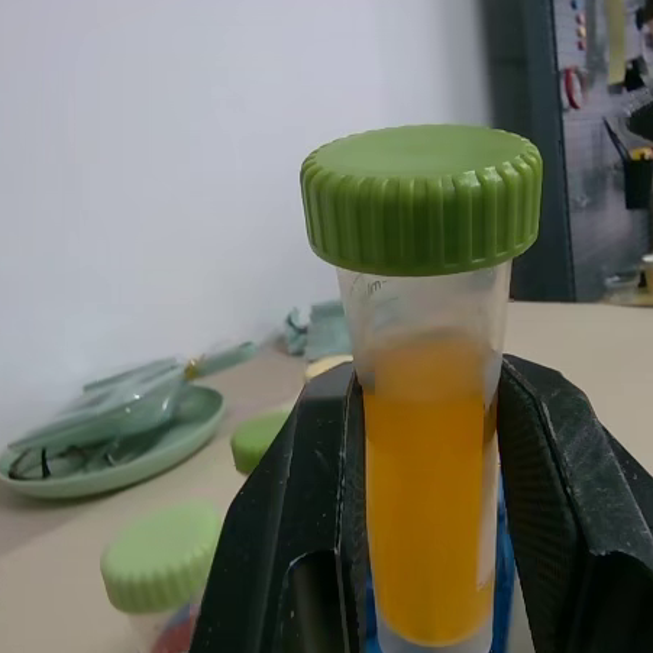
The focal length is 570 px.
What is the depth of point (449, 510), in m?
0.096
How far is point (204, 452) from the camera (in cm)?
49.8
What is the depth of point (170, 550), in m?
0.158
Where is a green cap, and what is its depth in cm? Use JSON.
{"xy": [414, 199], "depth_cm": 6.7}
